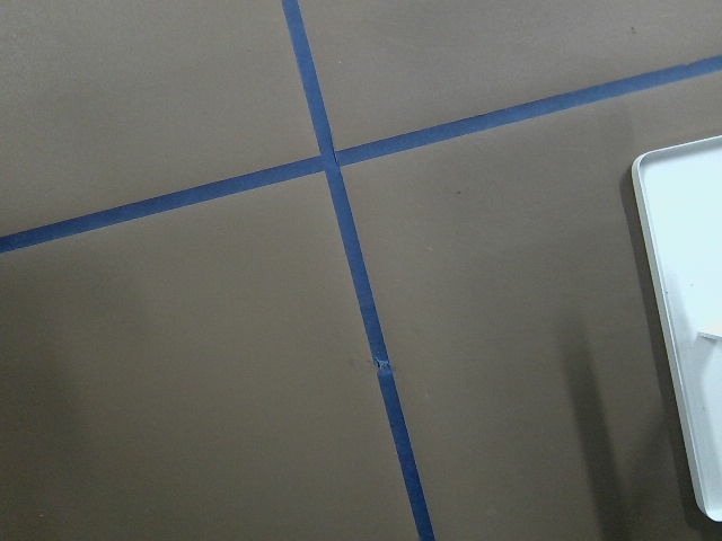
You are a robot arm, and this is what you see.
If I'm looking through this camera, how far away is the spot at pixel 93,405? roughly 0.337m
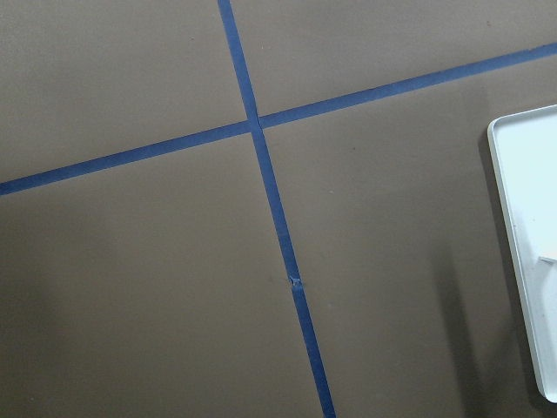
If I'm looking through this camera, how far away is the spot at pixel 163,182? roughly 0.333m
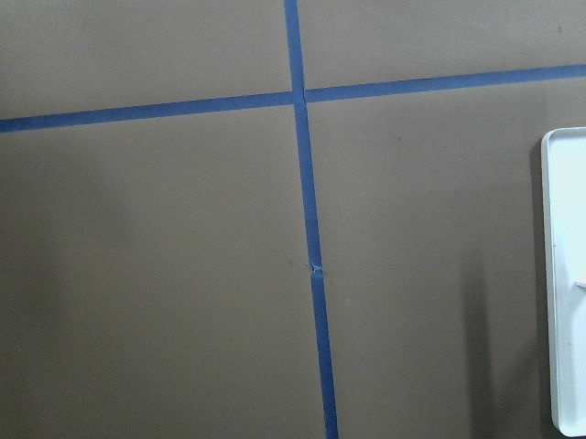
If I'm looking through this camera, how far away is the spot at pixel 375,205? roughly 0.333m
